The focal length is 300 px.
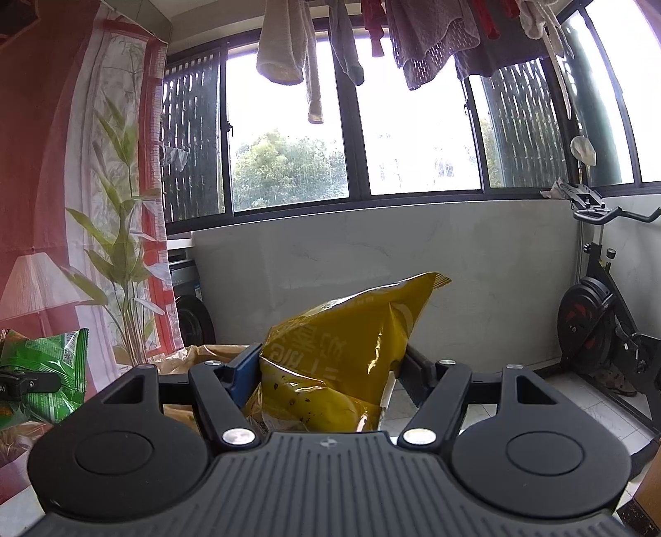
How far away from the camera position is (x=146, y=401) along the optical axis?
0.210 feet

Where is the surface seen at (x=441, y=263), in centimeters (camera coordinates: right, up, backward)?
(57.5, 4.7, -149.5)

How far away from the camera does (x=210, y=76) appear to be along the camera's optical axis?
1605 millimetres

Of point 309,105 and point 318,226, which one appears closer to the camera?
point 309,105

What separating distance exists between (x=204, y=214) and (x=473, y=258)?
152.8 cm

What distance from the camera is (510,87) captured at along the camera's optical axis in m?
1.539

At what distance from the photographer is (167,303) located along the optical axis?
33.87 inches

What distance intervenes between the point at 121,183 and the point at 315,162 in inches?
44.01

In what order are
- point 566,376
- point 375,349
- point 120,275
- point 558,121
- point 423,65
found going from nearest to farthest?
point 375,349
point 120,275
point 423,65
point 566,376
point 558,121

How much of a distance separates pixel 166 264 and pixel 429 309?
123.5 cm

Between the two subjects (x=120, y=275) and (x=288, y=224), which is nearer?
(x=120, y=275)

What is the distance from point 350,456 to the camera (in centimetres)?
5.1

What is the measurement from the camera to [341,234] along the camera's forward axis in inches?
59.36

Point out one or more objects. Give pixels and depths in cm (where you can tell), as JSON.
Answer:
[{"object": "cardboard box", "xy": [206, 355]}, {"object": "yellow snack bag", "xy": [342, 351], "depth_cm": 11.3}]

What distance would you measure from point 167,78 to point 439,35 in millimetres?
1774

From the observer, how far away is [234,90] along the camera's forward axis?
5.152 ft

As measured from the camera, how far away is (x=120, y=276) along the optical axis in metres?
0.680

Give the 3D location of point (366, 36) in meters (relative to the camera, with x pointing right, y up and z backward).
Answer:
(0.246, 1.520, -1.552)
